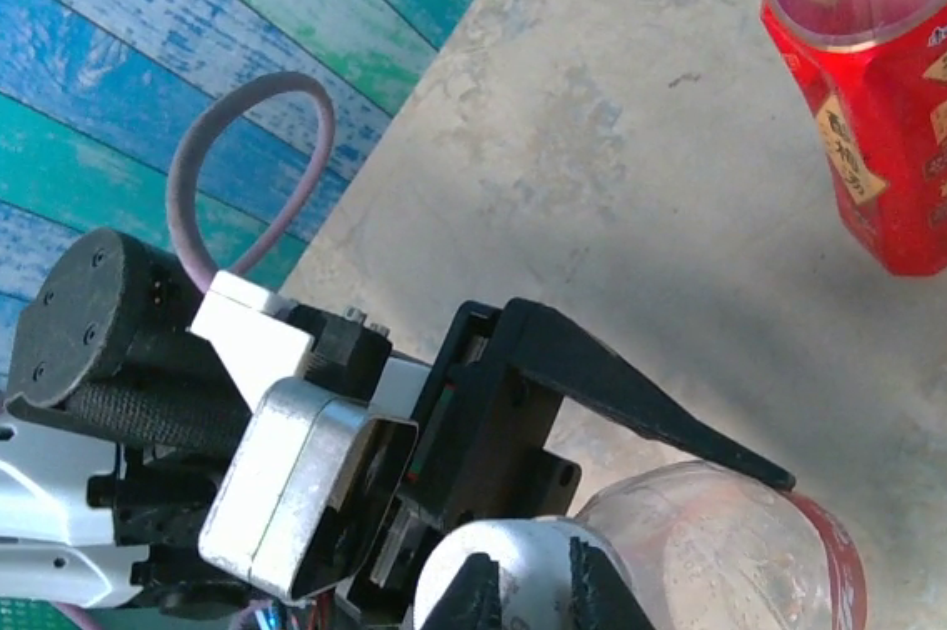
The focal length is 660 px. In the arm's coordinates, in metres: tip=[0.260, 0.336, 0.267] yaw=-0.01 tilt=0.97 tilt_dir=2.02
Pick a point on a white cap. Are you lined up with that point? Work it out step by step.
White cap: pixel (532, 590)
Spot straight below the gripper: (674, 588)
Gap right in the picture ≈ -0.002 m
Gap up in the picture ≈ -0.001 m
Picture right, in the arm's axes = (cos(yaw), sin(yaw)) = (cos(-0.01), sin(-0.01)) = (1.000, -0.010)
Picture up, in the arm's axes = (-sin(yaw), cos(yaw)) = (0.010, 1.000)
Move = gap right × picture right + gap up × picture up = -0.002 × (1.000, -0.010) + (-0.001) × (0.010, 1.000) = (-0.002, -0.001) m
Goal = tip + move = (0.260, 0.336) + (-0.002, -0.001) = (0.258, 0.335) m
Distance to move = √((-0.002)² + (-0.001)²) = 0.002 m
Lined up (within 0.02 m)? 0.002 < 0.02, so yes
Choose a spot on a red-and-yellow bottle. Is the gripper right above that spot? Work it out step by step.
Red-and-yellow bottle: pixel (899, 117)
Spot straight below the gripper: (674, 588)
Gap right in the picture ≈ 0.061 m
Gap up in the picture ≈ 0.144 m
Picture right, in the arm's axes = (cos(yaw), sin(yaw)) = (cos(-0.01), sin(-0.01)) = (1.000, -0.010)
Picture up, in the arm's axes = (-sin(yaw), cos(yaw)) = (0.010, 1.000)
Move = gap right × picture right + gap up × picture up = 0.061 × (1.000, -0.010) + 0.144 × (0.010, 1.000) = (0.062, 0.143) m
Goal = tip + move = (0.260, 0.336) + (0.062, 0.143) = (0.322, 0.479) m
Distance to move = √(0.062² + 0.143²) = 0.156 m
Lined up (within 0.02 m)? 0.156 ≥ 0.02, so no
